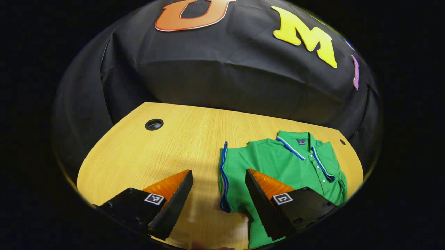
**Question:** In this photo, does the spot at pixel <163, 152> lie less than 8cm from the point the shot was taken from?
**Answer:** no

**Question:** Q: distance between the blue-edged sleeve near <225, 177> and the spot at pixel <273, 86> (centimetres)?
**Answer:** They're about 32.5cm apart.

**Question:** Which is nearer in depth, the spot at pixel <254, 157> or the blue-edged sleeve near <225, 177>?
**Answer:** The blue-edged sleeve near <225, 177>.

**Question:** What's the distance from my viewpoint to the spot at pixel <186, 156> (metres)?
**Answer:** I'd estimate 0.185m.

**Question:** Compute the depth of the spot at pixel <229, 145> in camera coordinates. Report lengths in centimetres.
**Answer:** Roughly 22.8cm from the viewpoint.

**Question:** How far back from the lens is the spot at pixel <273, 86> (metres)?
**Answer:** 0.308m from the camera.

